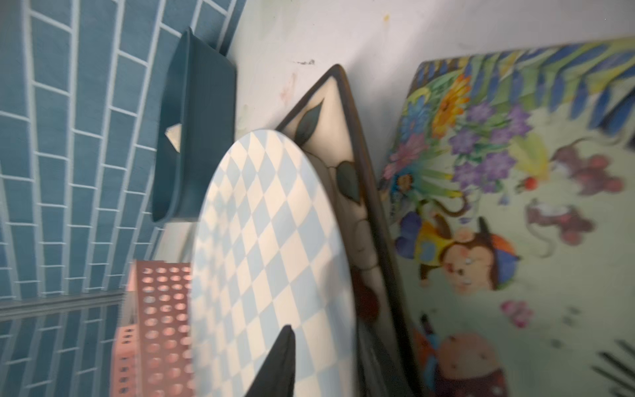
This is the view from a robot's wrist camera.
Find the depth of the cartoon picture mat located at (498, 206).
A) 9.7 centimetres B) 2.0 centimetres C) 3.4 centimetres D) 5.7 centimetres
A)
Estimate the distance between the camera and the point at (319, 282).
A) 3.9 centimetres B) 11.4 centimetres C) 2.3 centimetres D) 6.7 centimetres
B)
please estimate depth for the dark-rimmed square dish located at (346, 113)
A) 11.9 centimetres B) 7.2 centimetres C) 32.4 centimetres D) 19.6 centimetres
A)
Is the point at (310, 96) more distant from the camera than 30 centimetres?
A) No B) Yes
A)
